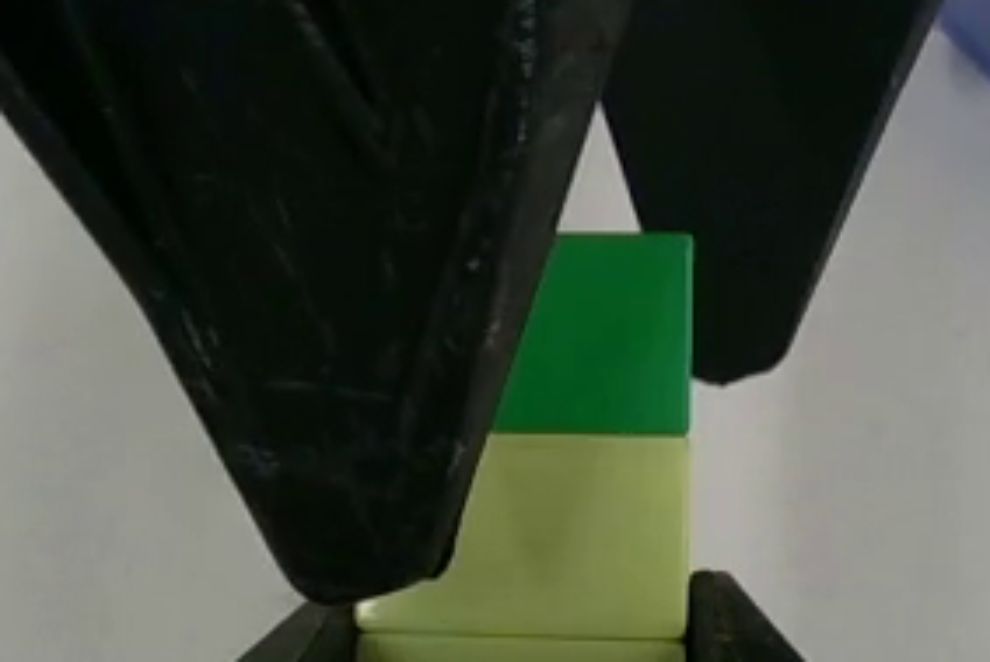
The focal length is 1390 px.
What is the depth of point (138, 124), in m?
0.097
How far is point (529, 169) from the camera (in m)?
0.090
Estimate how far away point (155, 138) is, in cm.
9.7
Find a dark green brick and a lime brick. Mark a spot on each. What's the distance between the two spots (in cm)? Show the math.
Dark green brick: pixel (599, 369), depth ~ 13.1 cm
Lime brick: pixel (578, 520), depth ~ 13.1 cm
Offset in the image plane ~ 1.4 cm
Depth offset = 13.1 - 13.1 = 0.0 cm
Distance = sqrt(offset in the image plane**2 + depth offset**2) = sqrt(1.4**2 + 0.0**2) = 1.4 cm
